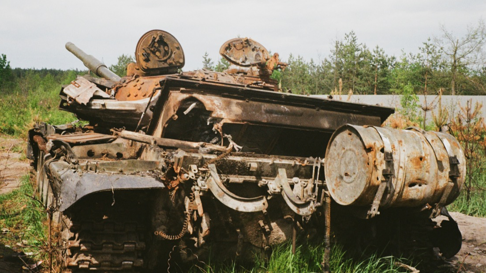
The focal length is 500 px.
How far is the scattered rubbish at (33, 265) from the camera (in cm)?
454.7
